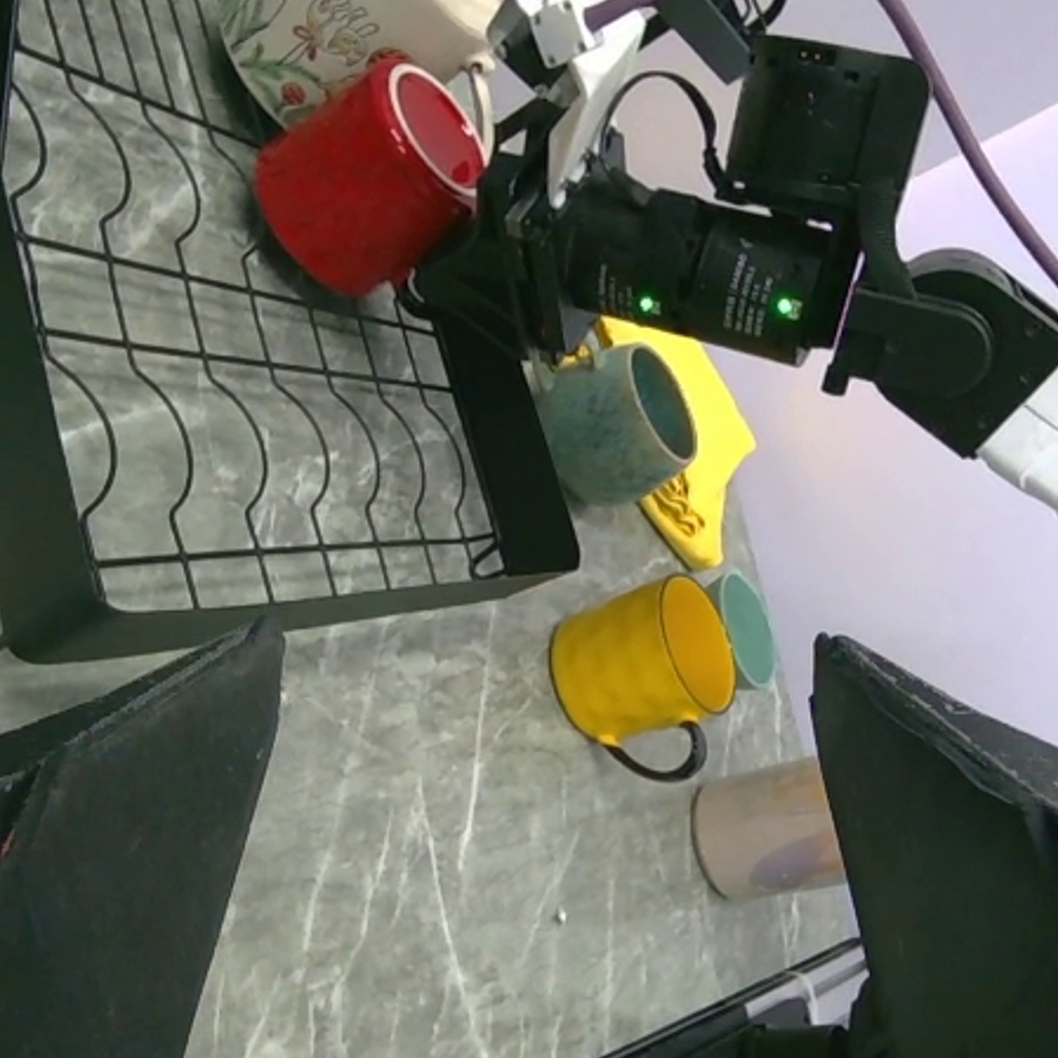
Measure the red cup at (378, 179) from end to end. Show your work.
Actual size ≈ 11.1 cm
Endpoints: (288, 248), (464, 115)
Size in the image = √((464 - 288)² + (248 - 115)²) = 221 px
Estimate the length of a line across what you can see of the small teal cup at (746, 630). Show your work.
Actual size ≈ 9.0 cm
Endpoints: (728, 571), (763, 686)
Size in the image = √((763 - 728)² + (686 - 571)²) = 120 px
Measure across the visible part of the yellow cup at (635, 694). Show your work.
Actual size ≈ 10.8 cm
Endpoints: (570, 720), (732, 656)
Size in the image = √((732 - 570)² + (720 - 656)²) = 174 px
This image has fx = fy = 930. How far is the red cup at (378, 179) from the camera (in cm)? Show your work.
Distance from the camera = focal length × actual size / size in the image = 930 × 11.1 / 221 = 46.7 cm
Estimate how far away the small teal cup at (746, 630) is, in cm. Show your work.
Distance from the camera = focal length × actual size / size in the image = 930 × 9.0 / 120 = 69.8 cm
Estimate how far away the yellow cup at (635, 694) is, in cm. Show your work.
Distance from the camera = focal length × actual size / size in the image = 930 × 10.8 / 174 = 57.7 cm
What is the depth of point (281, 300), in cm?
47.3
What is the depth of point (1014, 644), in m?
0.816
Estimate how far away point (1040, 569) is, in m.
0.816
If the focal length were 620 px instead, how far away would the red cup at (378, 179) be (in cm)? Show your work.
Distance from the camera = focal length × actual size / size in the image = 620 × 11.1 / 221 = 31.1 cm
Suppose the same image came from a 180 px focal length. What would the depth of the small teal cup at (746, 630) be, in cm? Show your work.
Distance from the camera = focal length × actual size / size in the image = 180 × 9.0 / 120 = 13.5 cm
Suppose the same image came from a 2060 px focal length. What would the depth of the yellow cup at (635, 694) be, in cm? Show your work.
Distance from the camera = focal length × actual size / size in the image = 2060 × 10.8 / 174 = 127.9 cm
